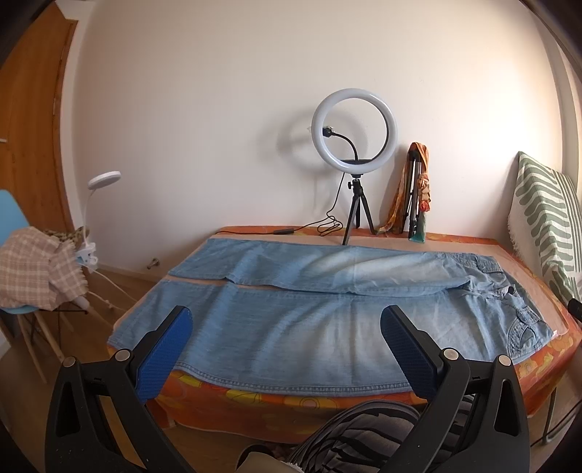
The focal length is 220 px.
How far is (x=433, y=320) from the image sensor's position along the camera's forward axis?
32.5 cm

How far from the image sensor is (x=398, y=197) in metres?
0.658

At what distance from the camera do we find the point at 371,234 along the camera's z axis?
2.281 feet

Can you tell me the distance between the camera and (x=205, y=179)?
2.512 feet

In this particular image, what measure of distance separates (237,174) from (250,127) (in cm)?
16.8

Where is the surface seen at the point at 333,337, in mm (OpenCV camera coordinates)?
(69, 147, 322)

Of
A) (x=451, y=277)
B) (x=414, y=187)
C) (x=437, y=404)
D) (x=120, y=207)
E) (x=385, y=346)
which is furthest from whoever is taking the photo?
(x=120, y=207)

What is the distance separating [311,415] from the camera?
22.5 centimetres

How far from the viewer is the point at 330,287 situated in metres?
0.441

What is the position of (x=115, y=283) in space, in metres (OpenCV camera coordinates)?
(-0.986, 0.235, 0.990)

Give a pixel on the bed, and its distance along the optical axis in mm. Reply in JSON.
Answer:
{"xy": [272, 413], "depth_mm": 232}

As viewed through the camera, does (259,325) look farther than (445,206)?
No

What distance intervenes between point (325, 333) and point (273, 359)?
3.63 inches

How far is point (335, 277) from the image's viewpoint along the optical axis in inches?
18.48

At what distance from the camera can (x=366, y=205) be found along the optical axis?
2.266 ft

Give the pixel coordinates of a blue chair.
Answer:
(8, 217)

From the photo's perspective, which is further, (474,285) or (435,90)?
(435,90)

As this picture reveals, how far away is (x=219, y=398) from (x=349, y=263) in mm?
407

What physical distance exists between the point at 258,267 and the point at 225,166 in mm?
421
